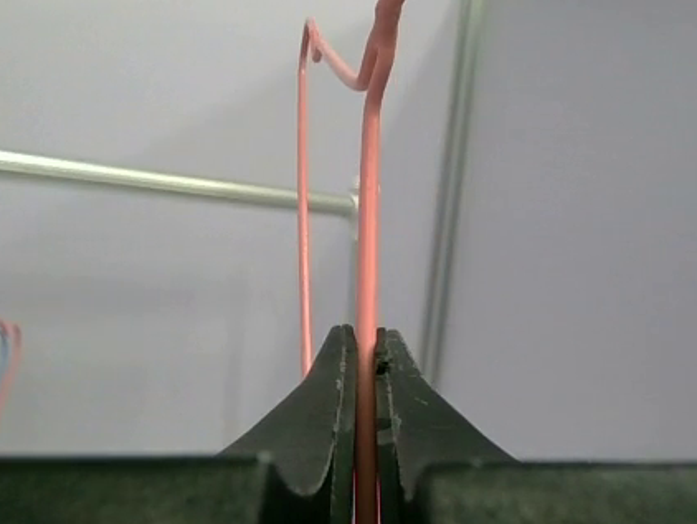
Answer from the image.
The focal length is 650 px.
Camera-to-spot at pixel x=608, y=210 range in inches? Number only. 33.4
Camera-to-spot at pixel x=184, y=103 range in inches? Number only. 28.8
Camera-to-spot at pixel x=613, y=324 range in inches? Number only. 33.2
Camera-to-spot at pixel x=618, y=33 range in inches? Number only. 33.0
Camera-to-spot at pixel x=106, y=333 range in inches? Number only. 27.8
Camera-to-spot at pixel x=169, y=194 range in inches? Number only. 20.3
